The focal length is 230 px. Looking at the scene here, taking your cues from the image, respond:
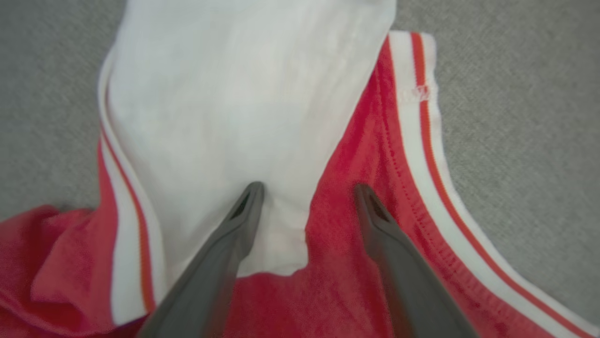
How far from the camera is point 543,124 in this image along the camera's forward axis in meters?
0.098

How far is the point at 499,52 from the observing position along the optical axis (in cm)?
9.6

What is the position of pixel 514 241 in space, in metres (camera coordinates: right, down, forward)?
(0.098, 0.033, 0.101)

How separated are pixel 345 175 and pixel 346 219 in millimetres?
19

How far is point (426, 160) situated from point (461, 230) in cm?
3.5

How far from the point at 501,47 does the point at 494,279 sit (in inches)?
4.09

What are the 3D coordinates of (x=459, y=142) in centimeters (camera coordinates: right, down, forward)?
(6.9, -1.1, 9.8)

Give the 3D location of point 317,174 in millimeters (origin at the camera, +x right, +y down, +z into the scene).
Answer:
(8, 3, 100)

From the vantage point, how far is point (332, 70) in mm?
94

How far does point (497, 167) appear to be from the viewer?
9.9cm

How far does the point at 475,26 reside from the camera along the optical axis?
0.313 feet

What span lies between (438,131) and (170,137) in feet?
0.374

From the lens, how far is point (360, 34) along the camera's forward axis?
0.091 metres

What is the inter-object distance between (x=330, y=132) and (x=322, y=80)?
21 mm

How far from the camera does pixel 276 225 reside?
103 mm

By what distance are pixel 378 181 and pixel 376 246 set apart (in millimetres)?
31

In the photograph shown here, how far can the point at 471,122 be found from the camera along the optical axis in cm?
9.7

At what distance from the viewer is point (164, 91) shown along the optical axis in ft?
0.314
